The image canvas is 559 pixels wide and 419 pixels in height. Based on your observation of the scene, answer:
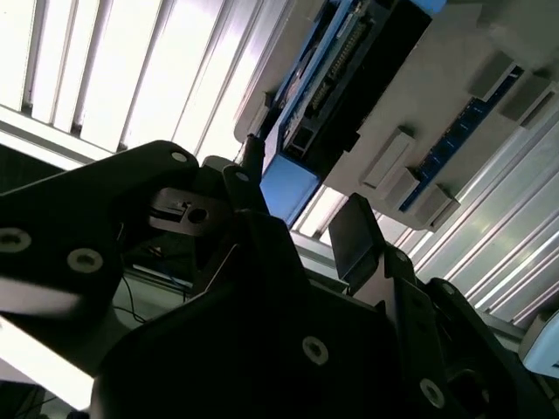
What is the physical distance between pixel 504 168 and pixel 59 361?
35.5cm

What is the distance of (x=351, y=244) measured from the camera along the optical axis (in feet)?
0.44

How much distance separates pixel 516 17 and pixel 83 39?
0.896ft

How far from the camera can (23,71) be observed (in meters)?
0.27

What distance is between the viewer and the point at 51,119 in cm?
28.7

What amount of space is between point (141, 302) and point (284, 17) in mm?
1281

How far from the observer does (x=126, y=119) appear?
28.8 cm

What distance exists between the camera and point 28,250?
60mm

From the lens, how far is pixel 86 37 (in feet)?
0.84

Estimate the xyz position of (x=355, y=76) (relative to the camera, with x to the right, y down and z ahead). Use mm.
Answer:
(28, -48, 125)

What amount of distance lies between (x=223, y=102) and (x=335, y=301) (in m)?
0.23

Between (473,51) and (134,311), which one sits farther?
(134,311)

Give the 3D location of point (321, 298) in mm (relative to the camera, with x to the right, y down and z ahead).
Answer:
(11, 23, 85)

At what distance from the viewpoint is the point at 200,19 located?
24.9 cm

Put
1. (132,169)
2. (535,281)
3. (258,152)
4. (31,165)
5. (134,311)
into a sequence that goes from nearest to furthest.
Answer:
(132,169), (258,152), (31,165), (535,281), (134,311)

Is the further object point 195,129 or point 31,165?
point 31,165

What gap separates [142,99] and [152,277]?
1.06 metres

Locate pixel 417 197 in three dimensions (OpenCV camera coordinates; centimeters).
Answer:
(11.6, -0.8, 28.8)

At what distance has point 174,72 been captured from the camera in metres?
0.27

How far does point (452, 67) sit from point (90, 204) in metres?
0.27

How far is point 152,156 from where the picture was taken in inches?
3.93

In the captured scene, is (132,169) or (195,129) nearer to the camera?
(132,169)

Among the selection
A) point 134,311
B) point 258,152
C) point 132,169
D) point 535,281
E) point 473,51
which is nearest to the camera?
point 132,169
